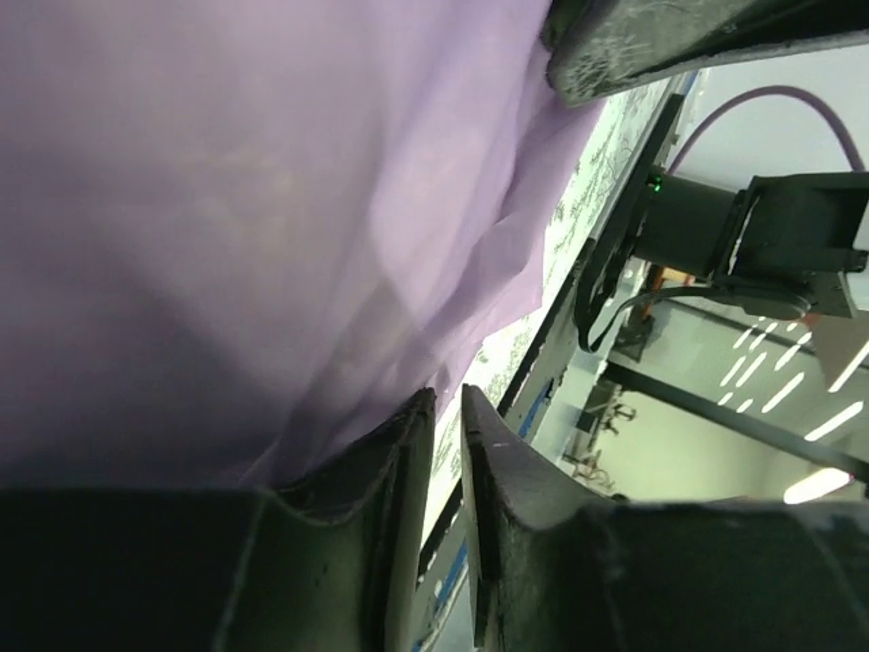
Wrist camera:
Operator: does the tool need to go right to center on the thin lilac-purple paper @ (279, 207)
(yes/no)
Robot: No
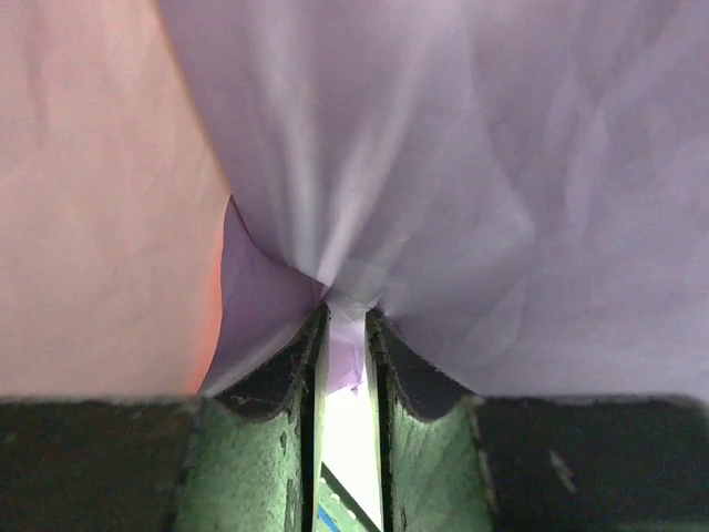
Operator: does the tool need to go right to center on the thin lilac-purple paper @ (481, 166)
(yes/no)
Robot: Yes
